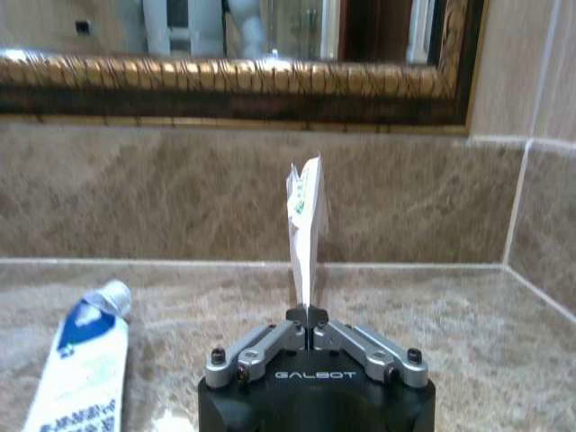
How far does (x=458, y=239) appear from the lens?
317mm

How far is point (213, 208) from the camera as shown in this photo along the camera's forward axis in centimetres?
31.3

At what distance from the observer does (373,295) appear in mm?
285

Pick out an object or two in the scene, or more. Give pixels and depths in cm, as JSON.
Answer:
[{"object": "flat white wrapper", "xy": [306, 226], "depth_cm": 23.4}, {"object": "white tube", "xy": [80, 371], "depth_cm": 17.7}]

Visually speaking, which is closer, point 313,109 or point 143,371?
point 143,371

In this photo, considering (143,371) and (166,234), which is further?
(166,234)

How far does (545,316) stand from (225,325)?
0.292m

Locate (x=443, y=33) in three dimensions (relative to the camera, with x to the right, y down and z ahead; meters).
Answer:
(0.144, -0.134, 0.274)

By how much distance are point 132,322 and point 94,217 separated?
0.125 meters

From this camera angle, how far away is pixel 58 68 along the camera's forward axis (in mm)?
288

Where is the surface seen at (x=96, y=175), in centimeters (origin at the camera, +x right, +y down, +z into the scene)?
(-20.5, -3.8, 31.0)

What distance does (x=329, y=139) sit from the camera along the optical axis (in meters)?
0.301

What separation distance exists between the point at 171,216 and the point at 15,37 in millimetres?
202

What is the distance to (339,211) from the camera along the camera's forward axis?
31.2 cm

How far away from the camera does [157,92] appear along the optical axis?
0.292m

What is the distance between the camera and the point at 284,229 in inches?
12.45

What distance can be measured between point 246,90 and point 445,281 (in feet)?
0.827
